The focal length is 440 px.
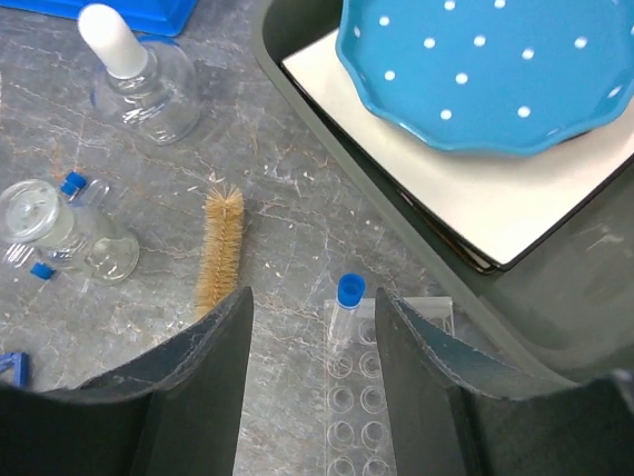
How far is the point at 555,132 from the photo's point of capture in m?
0.25

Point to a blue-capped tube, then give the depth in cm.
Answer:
(349,306), 20.9 cm

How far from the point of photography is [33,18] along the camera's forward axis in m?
0.41

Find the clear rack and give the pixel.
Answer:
(353,428)

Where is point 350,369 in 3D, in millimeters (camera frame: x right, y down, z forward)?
(21, 83, 275)

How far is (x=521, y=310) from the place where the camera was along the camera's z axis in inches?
10.87

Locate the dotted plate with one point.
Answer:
(499, 50)

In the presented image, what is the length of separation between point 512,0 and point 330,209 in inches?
7.51

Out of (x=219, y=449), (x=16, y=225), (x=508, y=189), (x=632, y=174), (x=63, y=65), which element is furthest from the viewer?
(x=63, y=65)

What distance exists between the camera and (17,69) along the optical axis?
1.292 ft

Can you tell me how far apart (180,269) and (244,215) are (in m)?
0.06

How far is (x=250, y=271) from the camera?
307 mm

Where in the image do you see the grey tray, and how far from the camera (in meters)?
(349,166), 0.257 meters

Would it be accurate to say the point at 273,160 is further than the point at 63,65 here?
No

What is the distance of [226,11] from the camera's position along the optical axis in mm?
392

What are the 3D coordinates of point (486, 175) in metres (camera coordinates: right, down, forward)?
(0.109, -0.040, 0.278)

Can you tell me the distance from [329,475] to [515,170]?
221mm

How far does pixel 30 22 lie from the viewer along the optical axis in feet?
1.35

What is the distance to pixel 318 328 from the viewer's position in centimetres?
28.9

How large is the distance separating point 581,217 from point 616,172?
0.119 ft

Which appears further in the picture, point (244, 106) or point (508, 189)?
point (244, 106)
